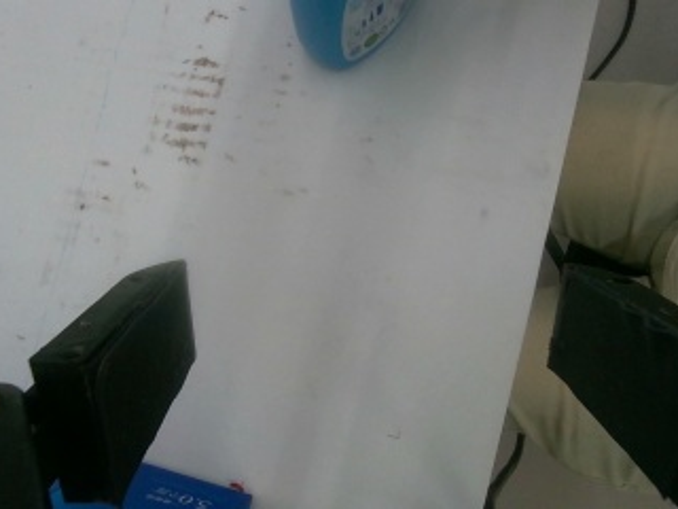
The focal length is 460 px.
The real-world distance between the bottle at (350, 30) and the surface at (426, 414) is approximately 23cm.
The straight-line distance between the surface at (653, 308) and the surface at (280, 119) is 26cm.
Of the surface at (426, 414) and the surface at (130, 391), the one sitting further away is the surface at (426, 414).
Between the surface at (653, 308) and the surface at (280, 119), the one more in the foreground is the surface at (653, 308).
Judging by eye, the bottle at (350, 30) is 26cm from the camera.
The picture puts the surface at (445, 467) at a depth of 28cm.
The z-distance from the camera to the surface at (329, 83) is 30cm.
